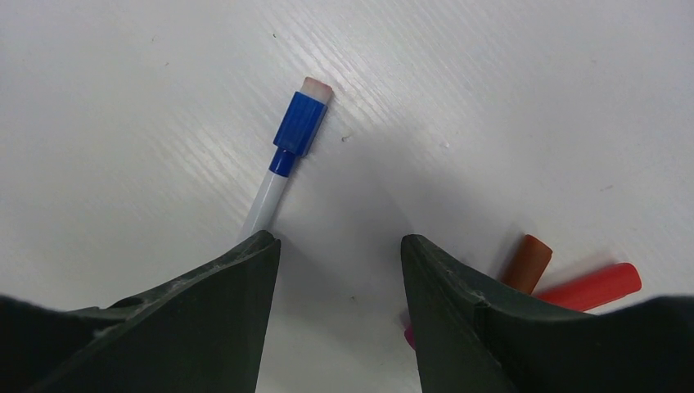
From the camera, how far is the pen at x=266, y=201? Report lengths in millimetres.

152

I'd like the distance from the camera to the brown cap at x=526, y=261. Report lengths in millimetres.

140

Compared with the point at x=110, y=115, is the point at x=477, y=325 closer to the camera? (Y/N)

Y

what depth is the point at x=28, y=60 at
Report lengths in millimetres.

152

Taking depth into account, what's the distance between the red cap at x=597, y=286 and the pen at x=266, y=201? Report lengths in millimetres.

140

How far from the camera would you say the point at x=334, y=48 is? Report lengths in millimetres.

143

